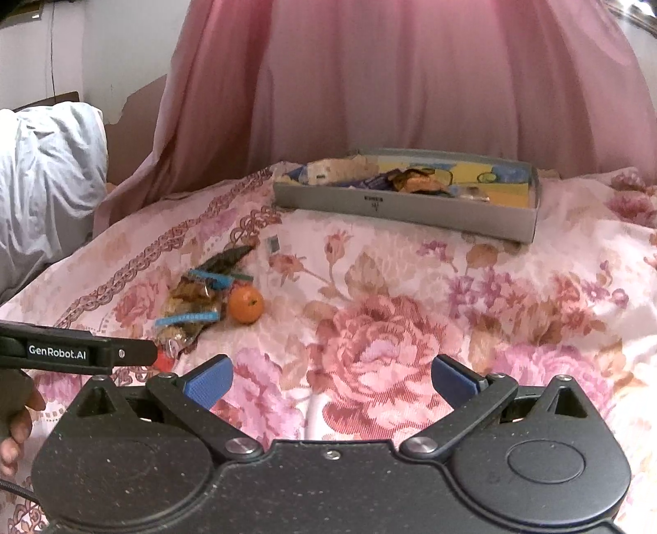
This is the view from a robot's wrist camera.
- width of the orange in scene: 0.036 m
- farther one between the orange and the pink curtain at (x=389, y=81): the pink curtain
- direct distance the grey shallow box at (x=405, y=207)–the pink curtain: 0.406 m
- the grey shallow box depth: 0.323 m
